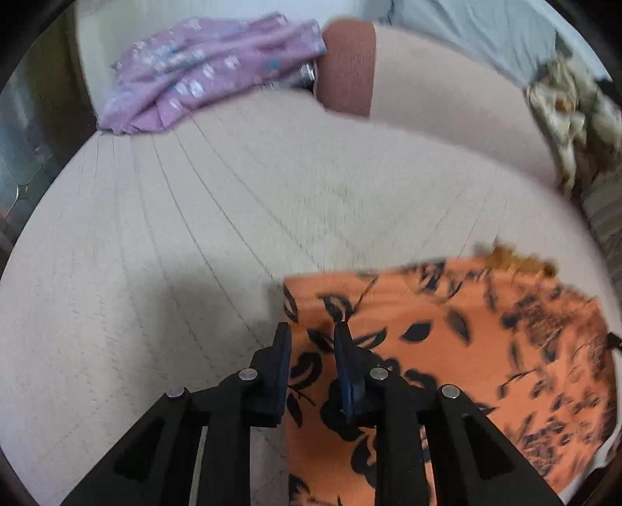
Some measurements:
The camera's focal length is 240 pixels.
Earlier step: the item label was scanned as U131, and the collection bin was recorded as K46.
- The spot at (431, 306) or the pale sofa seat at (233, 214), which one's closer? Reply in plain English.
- The spot at (431, 306), by the look of it.
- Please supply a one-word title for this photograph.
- Fabrics
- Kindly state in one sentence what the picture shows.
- The picture shows a dark two-fingered gripper above a pale upholstered surface on which an orange patterned fabric item and a purple patterned cloth are lying.
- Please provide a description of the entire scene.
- A wrist-mounted camera looks over a pale upholstered surface, with two dark gripper fingers extending from the bottom edge. An orange fabric item with a dark floral and leaf pattern lies beside the gripper on the right. A folded purple patterned cloth rests at the upper left, and further fabric items are visible along the upper right.
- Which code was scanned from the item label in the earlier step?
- The code scanned from the item label was U131.
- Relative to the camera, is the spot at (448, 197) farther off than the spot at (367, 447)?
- yep
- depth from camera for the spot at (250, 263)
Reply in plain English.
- Around 18 cm.
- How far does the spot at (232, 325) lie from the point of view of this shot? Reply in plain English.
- I'd say 15 cm.
